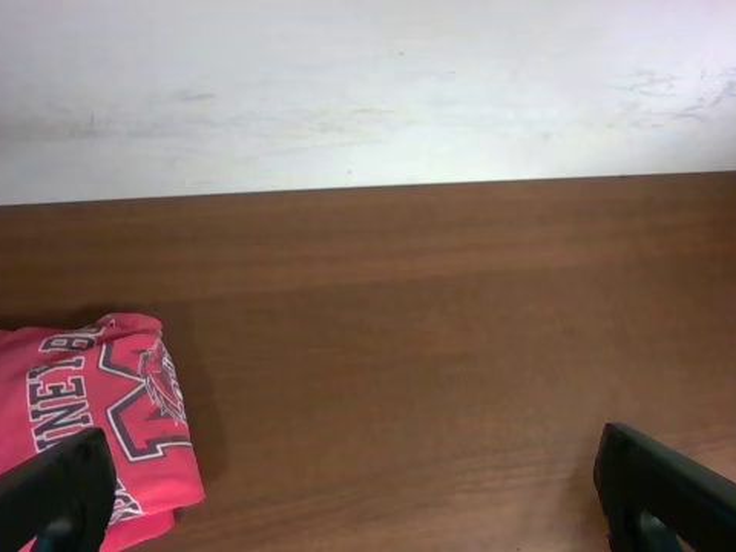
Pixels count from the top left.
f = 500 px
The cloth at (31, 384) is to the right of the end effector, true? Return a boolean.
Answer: False
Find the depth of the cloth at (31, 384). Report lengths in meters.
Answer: 0.434 metres.
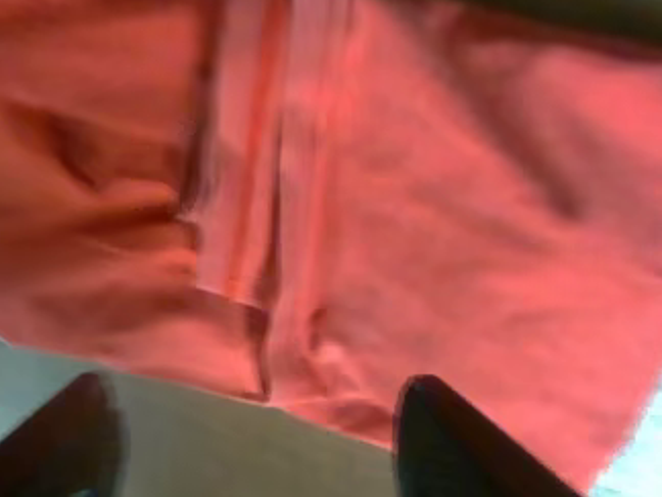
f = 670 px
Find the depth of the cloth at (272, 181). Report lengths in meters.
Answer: 0.222 metres.
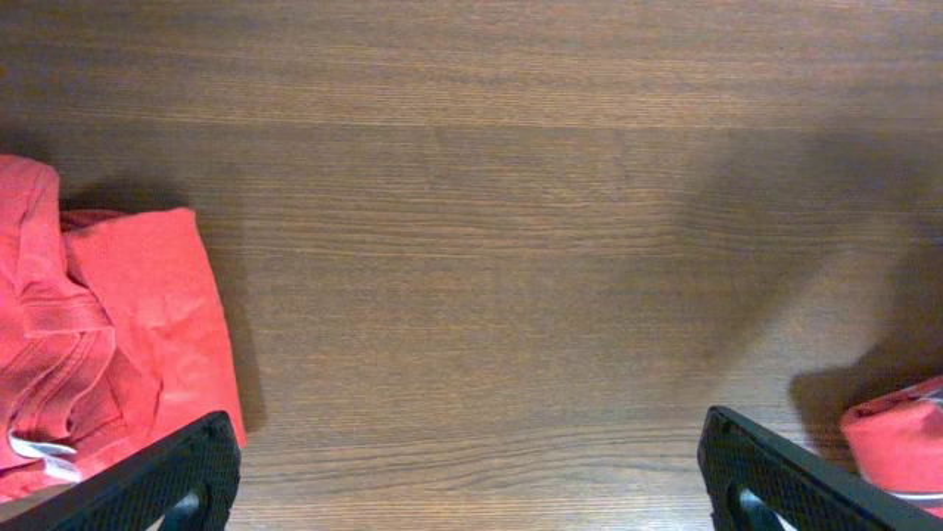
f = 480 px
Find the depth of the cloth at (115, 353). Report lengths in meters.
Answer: 0.316 metres.
